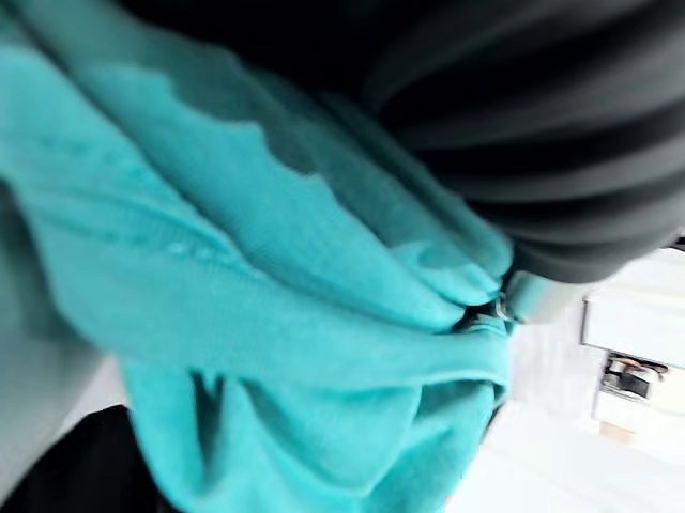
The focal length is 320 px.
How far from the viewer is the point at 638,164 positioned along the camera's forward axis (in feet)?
0.23

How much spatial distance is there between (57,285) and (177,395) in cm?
3.6

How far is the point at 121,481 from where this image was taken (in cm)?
12.7

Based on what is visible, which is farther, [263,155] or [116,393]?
[116,393]

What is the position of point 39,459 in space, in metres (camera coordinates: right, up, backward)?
(-0.120, -0.074, -0.122)

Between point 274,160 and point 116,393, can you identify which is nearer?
point 274,160

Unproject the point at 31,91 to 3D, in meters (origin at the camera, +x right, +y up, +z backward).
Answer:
(-0.063, 0.035, -0.063)

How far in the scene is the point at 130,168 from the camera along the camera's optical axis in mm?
68

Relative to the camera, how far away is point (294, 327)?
77mm

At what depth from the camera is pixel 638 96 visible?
5.8 cm

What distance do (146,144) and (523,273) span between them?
0.385 feet

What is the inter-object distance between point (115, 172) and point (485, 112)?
8.7 centimetres

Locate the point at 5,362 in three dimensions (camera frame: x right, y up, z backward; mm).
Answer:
(-76, -21, -70)

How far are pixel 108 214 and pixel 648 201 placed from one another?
12.1 cm

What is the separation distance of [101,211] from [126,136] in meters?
0.02

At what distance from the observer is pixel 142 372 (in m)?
0.08

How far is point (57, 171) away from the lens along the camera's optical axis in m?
0.07

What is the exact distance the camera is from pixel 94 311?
7.2 cm

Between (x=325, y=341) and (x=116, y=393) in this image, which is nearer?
(x=325, y=341)

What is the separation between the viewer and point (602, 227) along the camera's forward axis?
91 mm

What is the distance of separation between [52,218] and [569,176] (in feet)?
0.37
